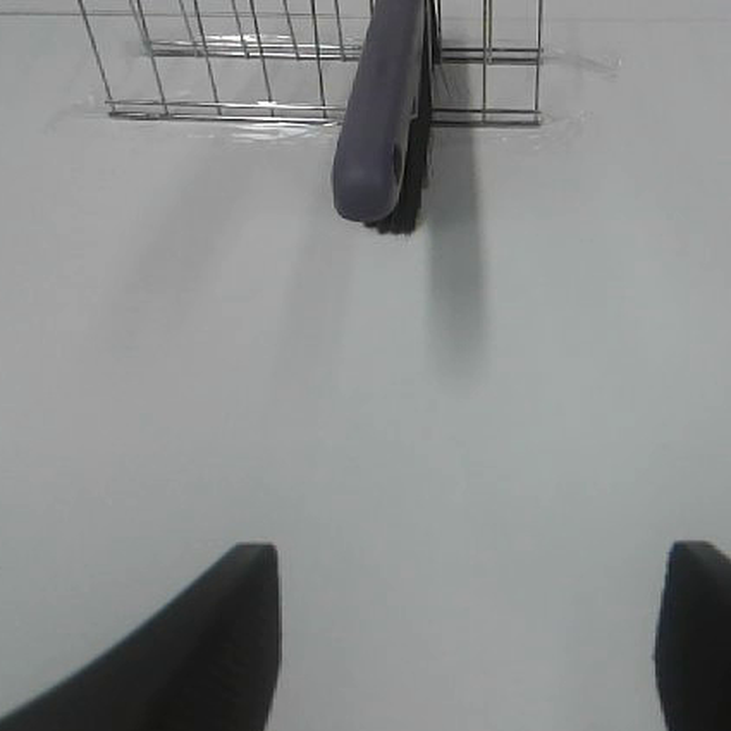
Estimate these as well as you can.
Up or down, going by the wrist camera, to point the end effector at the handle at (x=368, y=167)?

Shift up, then it points at the handle at (x=368, y=167).

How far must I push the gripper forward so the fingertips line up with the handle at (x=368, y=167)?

Around 257 millimeters forward.

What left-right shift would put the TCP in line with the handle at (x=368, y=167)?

Roughly 36 millimeters to the left for the handle at (x=368, y=167).

